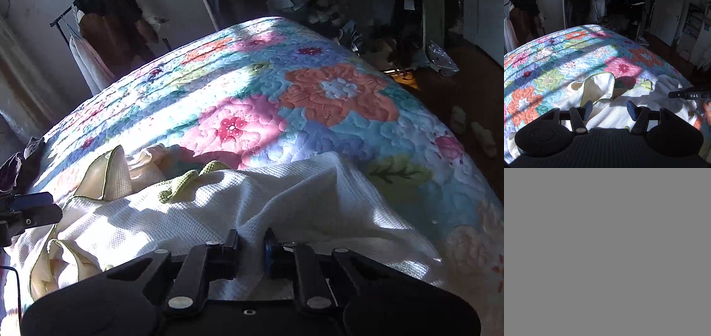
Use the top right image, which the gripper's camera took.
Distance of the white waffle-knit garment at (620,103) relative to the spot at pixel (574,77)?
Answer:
approximately 20.3 centimeters
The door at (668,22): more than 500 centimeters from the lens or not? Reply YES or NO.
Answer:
NO
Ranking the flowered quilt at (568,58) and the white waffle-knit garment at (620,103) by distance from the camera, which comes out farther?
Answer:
the flowered quilt
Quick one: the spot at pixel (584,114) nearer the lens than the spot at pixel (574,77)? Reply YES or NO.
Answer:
YES
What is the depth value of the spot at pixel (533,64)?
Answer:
approximately 35.7 centimeters
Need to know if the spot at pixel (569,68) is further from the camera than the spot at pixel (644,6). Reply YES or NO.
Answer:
NO
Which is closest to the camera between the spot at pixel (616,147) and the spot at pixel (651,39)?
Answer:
the spot at pixel (616,147)
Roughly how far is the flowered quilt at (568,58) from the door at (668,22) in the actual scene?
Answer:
approximately 281.7 centimeters
